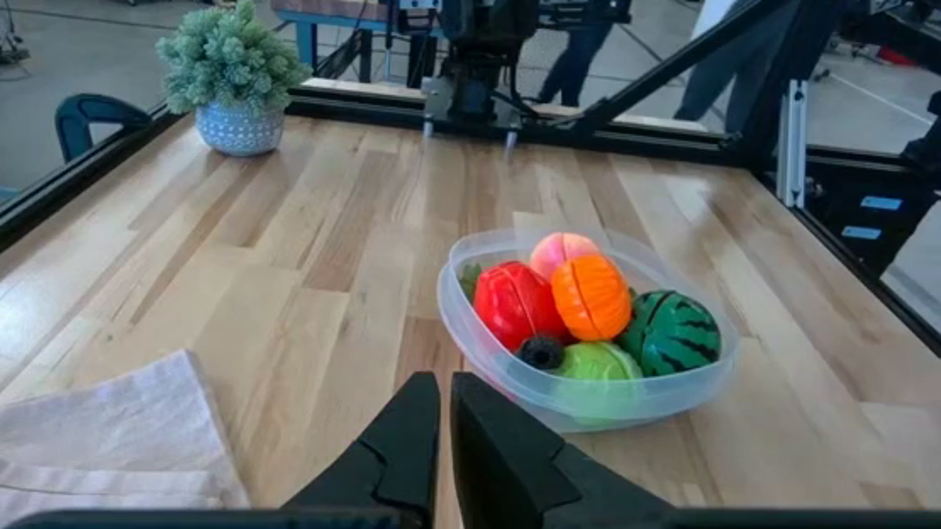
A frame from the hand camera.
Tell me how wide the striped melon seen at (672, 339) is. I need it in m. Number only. 0.056
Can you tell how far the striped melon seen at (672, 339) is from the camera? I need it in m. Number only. 0.310
